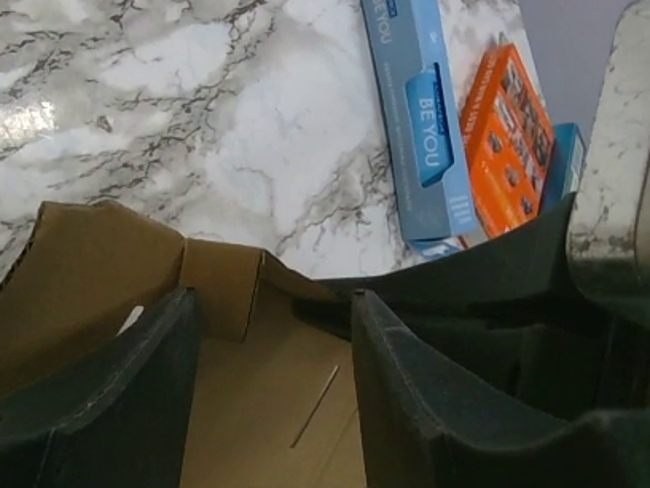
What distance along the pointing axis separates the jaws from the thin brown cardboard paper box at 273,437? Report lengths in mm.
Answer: 11 mm
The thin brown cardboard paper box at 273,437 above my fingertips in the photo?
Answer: no
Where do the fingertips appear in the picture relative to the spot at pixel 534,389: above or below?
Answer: above
